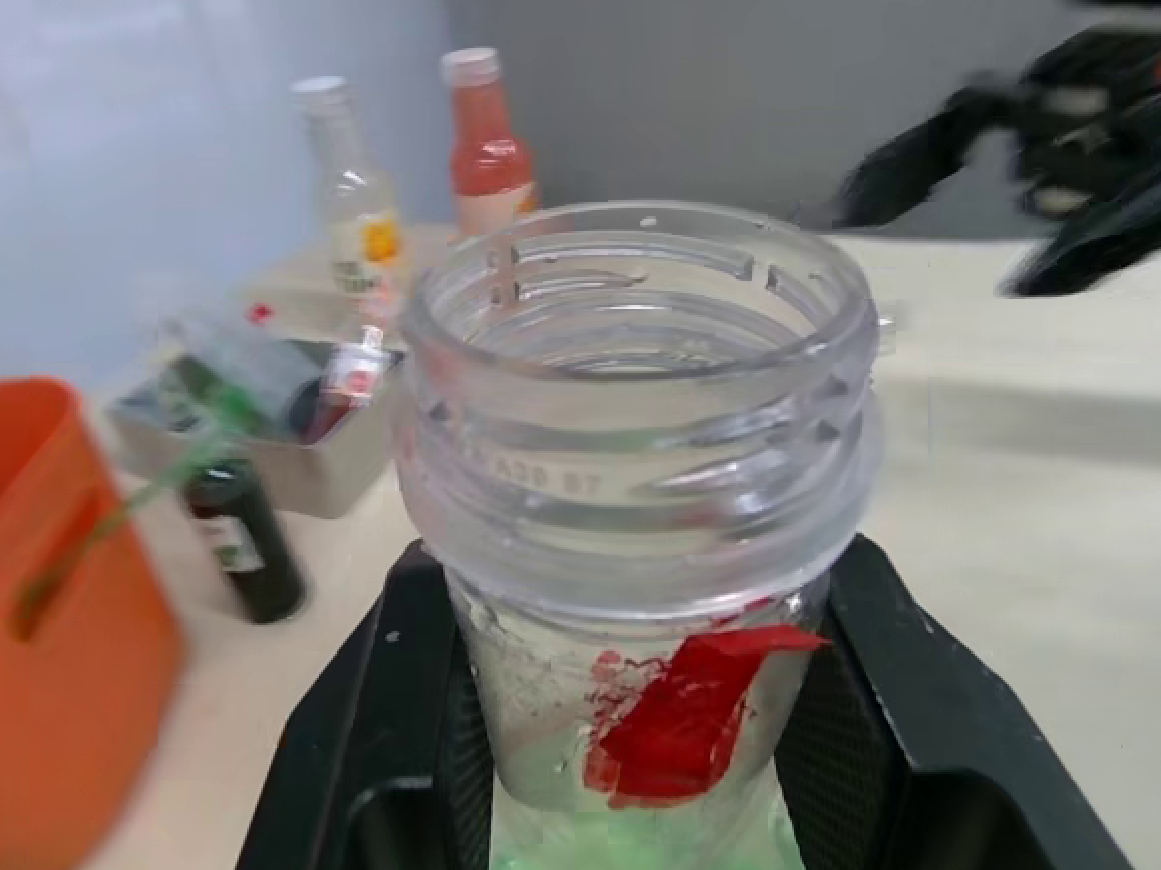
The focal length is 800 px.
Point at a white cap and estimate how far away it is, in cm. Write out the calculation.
Position in the image: (474, 67)
Opposite edges: (442, 69), (498, 65)
Span in the image = sqrt((498 - 442)^2 + (69 - 65)^2) = 56 px
Real span ≈ 4.0 cm
Distance from the camera = focal length * real span / span in the image = 800 * 4.0 / 56 = 57.1 cm
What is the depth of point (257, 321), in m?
0.532
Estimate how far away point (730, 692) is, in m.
0.063
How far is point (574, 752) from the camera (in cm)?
6.9
